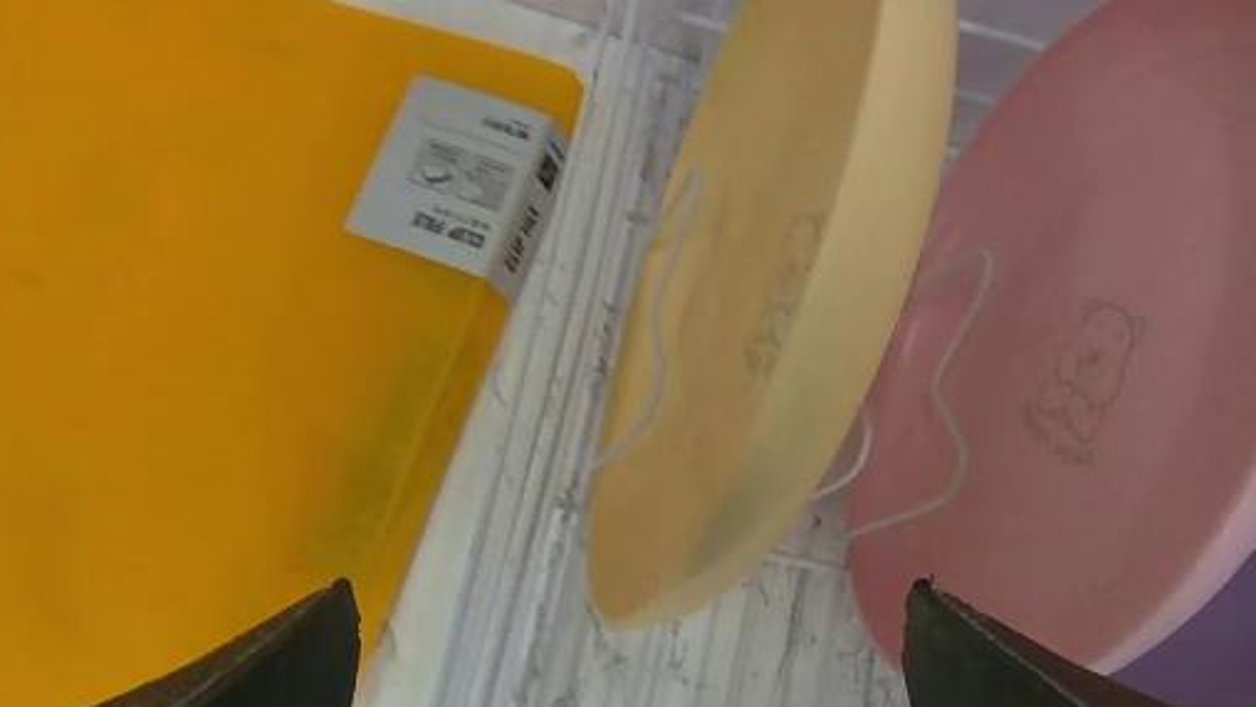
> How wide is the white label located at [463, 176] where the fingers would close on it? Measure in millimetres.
It's about 66 millimetres across.
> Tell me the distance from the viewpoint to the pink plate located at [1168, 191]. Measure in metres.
The pink plate located at [1168, 191] sits about 0.238 metres away.
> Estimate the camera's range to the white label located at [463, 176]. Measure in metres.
That's 0.350 metres.
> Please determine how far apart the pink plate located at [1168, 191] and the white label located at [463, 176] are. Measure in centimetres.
Approximately 22.8 centimetres.
